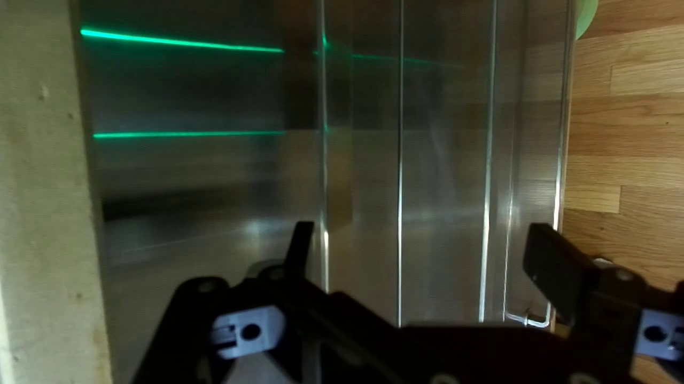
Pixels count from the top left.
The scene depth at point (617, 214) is 783 mm.
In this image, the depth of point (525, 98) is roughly 496 mm.
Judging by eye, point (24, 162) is 100 mm from the camera.
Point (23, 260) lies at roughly 102 mm from the camera.
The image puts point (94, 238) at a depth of 114 mm.
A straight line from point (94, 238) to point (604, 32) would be 926 mm long.
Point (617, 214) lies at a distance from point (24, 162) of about 927 mm.
